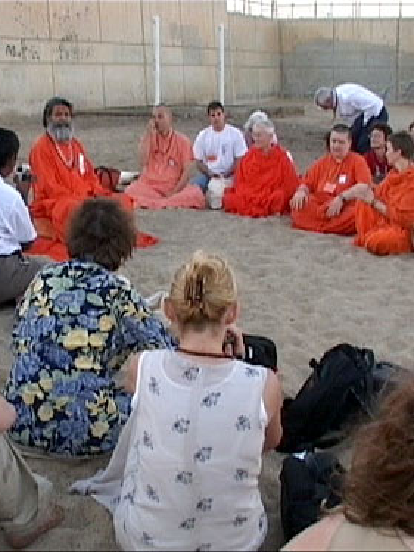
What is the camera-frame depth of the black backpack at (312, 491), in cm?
285.0
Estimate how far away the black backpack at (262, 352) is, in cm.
389.8
